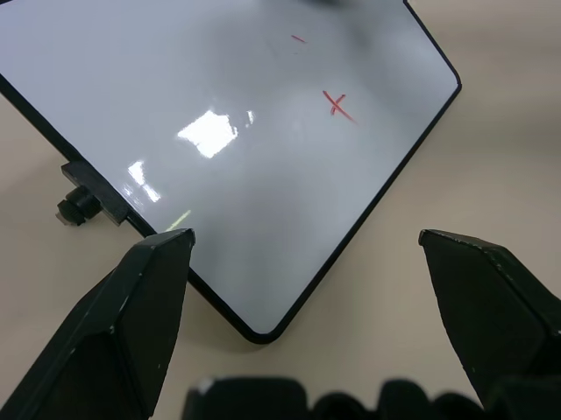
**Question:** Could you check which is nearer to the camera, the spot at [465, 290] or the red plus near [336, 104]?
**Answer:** The spot at [465, 290]

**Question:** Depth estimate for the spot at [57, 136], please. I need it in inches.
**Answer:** 5.2 in

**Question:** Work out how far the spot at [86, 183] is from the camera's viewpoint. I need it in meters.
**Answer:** 0.123 m

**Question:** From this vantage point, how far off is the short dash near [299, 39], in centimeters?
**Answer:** 20.1 cm

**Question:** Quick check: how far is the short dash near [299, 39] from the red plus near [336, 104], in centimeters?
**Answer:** 4.3 cm

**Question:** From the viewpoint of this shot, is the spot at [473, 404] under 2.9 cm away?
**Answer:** No

